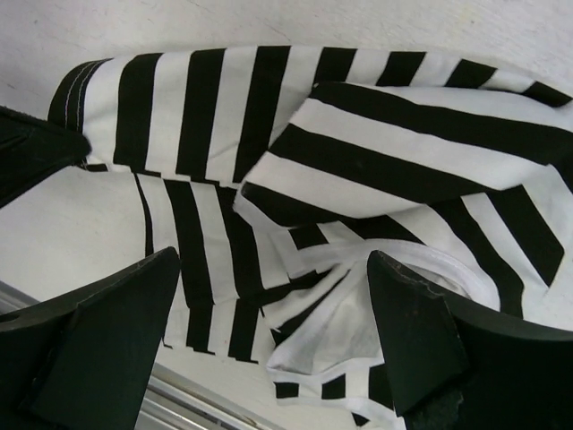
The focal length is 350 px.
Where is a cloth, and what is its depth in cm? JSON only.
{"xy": [428, 159], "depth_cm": 19.3}
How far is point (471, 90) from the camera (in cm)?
20.7
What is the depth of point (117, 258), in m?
0.292
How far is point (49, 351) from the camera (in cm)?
7.0
